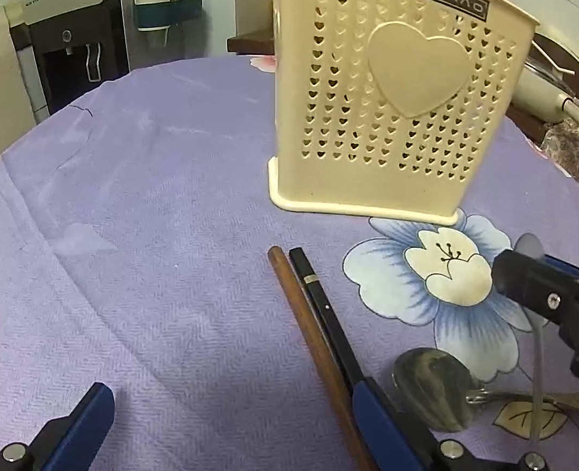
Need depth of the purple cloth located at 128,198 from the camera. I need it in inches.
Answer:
I'd say 7.8 inches.
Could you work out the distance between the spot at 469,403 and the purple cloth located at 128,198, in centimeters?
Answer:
Around 22.5 centimeters.
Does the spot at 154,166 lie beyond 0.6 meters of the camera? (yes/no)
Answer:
no
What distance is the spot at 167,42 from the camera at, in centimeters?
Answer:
It's about 72.0 centimeters away.
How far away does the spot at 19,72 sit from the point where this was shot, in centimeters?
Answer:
It's 59.9 centimeters away.
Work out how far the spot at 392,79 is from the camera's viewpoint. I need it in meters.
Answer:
Maybe 0.146 meters.
